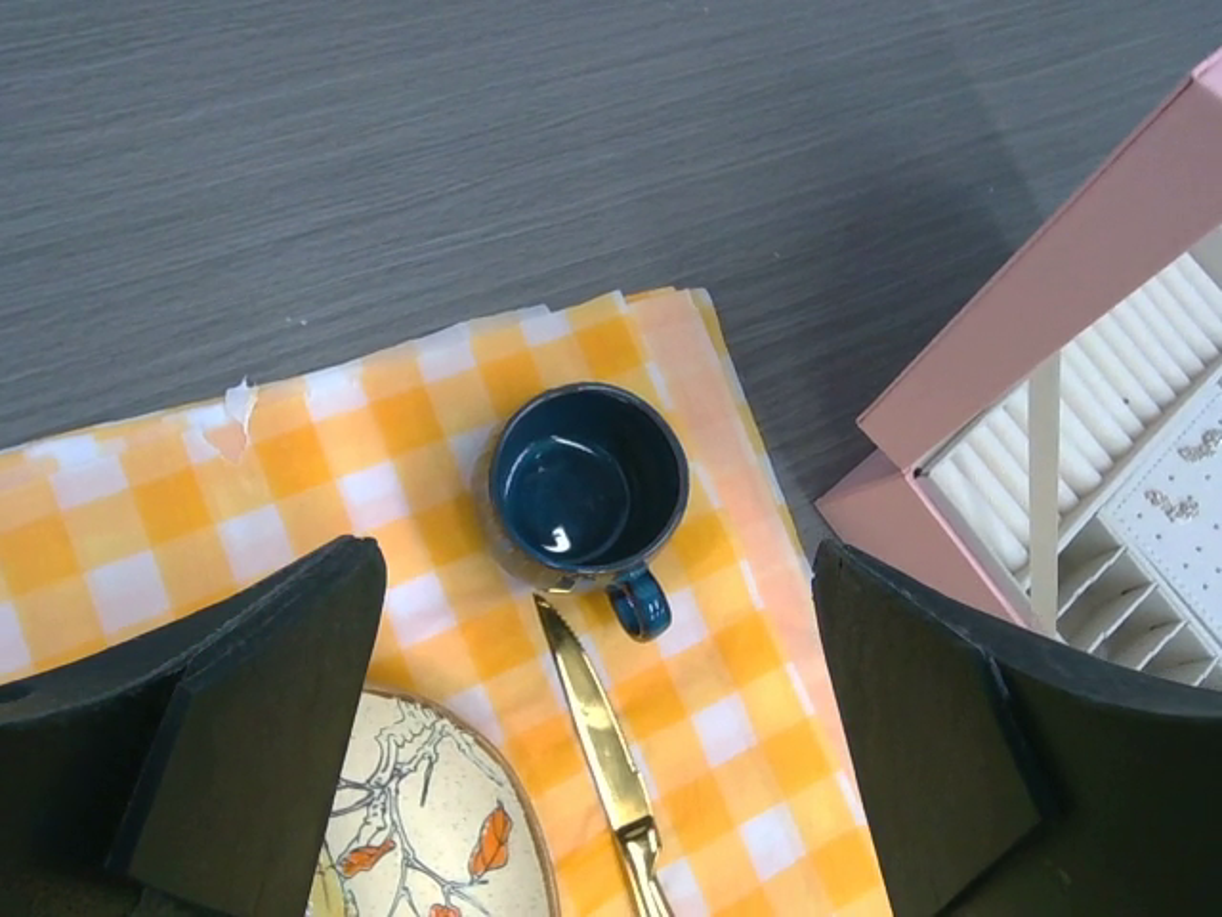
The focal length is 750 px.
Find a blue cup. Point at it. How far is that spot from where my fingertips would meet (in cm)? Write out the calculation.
Where the fingertips would meet: pixel (595, 554), depth ≈ 14.9 cm
Blue cup: pixel (583, 476), depth ≈ 33.9 cm
Forward = object depth − fingertip depth = 33.9 − 14.9 = 19.0 cm
Right of the fingertips ≈ -1.0 cm
Down from the fingertips ≈ -1.2 cm
Straight-line distance = √(forward² + right² + down²) = √(19.0² + (-1.0)² + (-1.2)²) = 19.1 cm
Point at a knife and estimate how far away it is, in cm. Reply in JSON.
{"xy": [613, 768], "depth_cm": 31.7}
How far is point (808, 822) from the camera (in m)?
0.331
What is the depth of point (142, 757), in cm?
7.2
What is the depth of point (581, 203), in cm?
37.8
